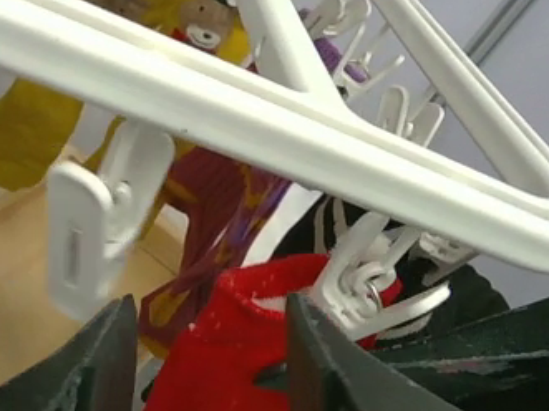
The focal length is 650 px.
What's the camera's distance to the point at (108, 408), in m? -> approx. 0.095 meters
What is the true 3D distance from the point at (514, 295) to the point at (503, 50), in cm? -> approx. 36.1 centimeters
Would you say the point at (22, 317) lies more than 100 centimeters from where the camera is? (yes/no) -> no
